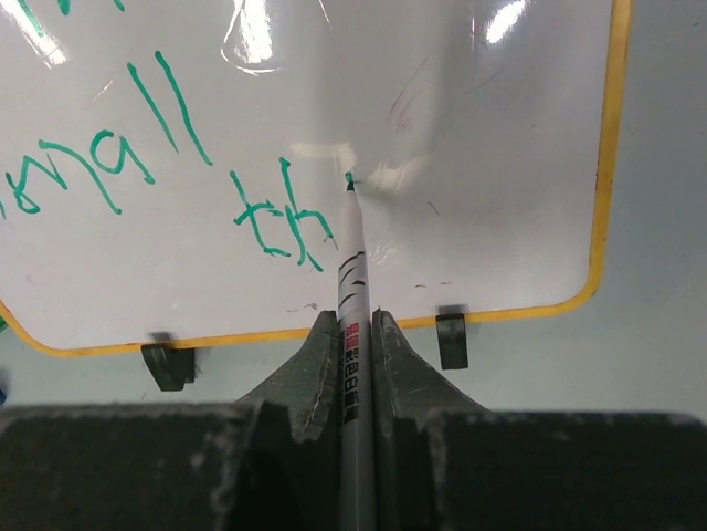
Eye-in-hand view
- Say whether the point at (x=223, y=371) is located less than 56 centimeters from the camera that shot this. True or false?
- True.
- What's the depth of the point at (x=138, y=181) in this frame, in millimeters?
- 204 millimeters.
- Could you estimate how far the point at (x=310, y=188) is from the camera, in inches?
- 7.8 inches.
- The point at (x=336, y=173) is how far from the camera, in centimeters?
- 19.4 centimeters.
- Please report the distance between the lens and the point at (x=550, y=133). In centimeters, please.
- 17.4 centimeters.
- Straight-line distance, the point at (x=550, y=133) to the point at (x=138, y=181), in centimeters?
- 16.8 centimeters.
